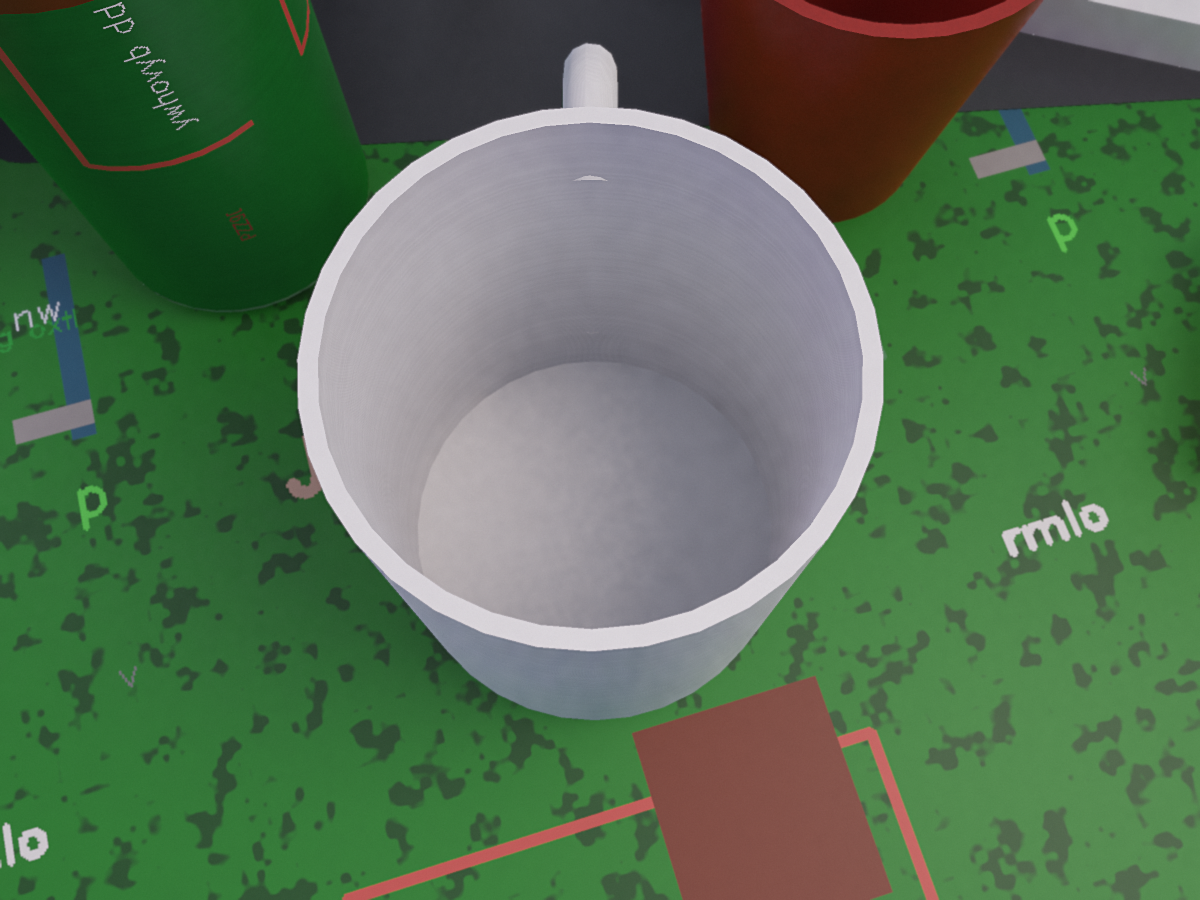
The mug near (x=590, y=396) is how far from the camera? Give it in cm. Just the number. 27.7
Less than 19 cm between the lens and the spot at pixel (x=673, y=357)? no
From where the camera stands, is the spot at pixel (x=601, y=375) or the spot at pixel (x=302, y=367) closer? spot at pixel (x=302, y=367)
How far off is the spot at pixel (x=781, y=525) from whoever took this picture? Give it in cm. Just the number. 24.9
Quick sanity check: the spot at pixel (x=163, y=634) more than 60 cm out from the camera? no
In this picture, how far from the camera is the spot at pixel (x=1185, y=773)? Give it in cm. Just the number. 25.4
